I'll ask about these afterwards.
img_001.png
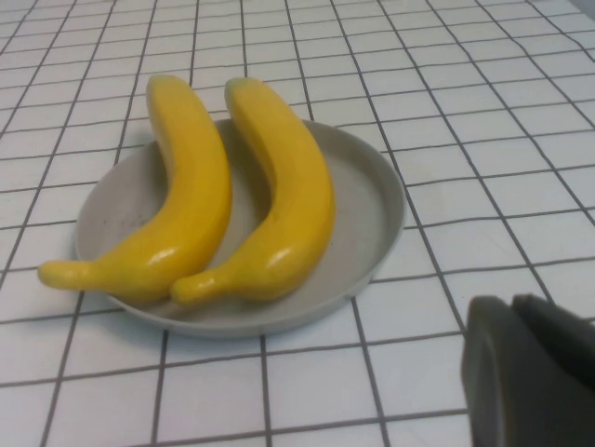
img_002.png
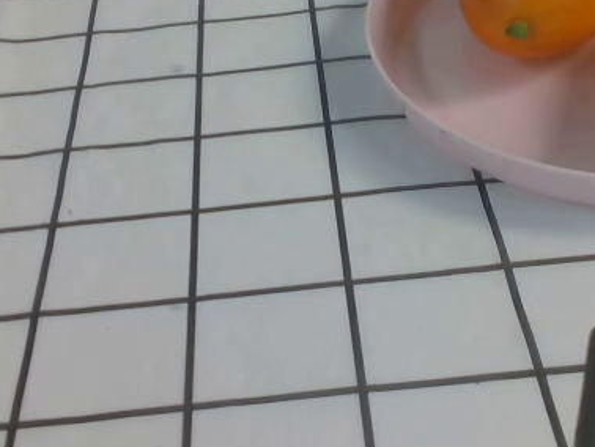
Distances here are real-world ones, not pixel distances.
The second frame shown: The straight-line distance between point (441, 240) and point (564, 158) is 2.1 in.
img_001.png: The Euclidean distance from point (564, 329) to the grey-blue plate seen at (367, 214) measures 10.2 in.
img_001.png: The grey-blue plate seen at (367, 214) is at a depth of 13.6 in.
